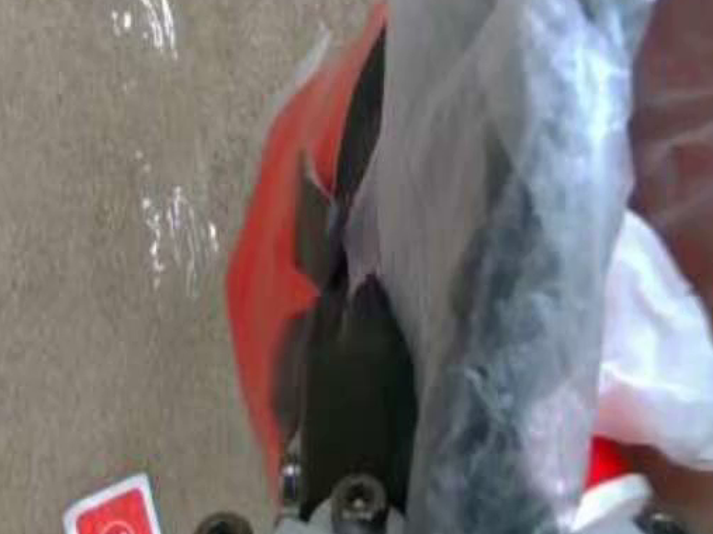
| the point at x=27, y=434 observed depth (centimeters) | 36.7 |
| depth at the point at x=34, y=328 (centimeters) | 37.7 |
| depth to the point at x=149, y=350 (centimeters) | 39.7 |
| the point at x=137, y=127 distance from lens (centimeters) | 41.6 |
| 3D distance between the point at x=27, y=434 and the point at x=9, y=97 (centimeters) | 14.6 |
